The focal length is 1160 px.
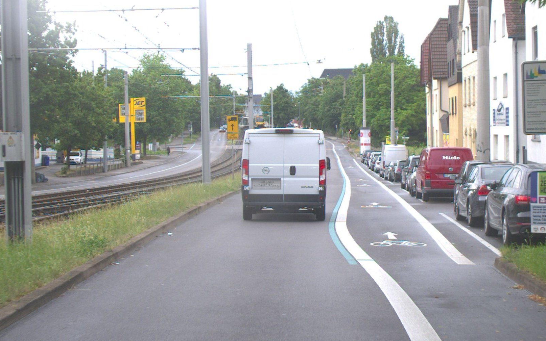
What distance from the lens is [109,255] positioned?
16.2 m

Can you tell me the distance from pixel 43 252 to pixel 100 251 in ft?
4.64

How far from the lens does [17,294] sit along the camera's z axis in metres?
11.3

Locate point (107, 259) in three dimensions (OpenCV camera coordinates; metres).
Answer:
(-2.29, 1.22, 15.94)

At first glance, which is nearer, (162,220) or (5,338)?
(5,338)

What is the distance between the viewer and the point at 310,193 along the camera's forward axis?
26.8m

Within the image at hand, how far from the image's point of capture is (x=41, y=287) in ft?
39.9

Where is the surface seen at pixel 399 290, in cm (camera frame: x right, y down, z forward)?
(148, 140, 1358)

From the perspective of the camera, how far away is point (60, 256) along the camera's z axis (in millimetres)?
14759

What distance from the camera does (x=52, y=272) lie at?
1322cm

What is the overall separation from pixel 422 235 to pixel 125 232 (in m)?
6.36

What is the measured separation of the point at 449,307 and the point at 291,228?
44.0ft

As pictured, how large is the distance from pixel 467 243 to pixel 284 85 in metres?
39.8

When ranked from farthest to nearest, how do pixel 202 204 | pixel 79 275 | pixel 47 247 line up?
pixel 202 204 → pixel 47 247 → pixel 79 275

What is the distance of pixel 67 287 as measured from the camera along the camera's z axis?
1252 cm

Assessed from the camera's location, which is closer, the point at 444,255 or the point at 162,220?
the point at 444,255

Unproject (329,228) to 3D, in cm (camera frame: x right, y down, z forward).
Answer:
(125, 126, 2551)

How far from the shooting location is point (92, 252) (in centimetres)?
1573

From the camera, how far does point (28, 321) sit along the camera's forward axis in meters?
10.4

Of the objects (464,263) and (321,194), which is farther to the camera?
(321,194)

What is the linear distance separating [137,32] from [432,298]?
3433cm

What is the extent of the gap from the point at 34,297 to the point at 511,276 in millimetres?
6899

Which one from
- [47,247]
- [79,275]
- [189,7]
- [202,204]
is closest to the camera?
[79,275]
